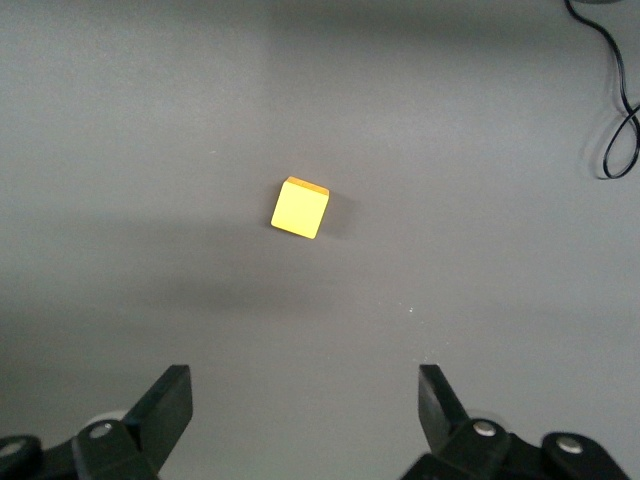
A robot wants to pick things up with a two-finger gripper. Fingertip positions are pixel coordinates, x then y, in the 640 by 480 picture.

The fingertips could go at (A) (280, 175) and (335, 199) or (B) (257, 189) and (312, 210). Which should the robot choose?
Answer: A

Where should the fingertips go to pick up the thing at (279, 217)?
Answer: [[271, 195], [331, 216]]

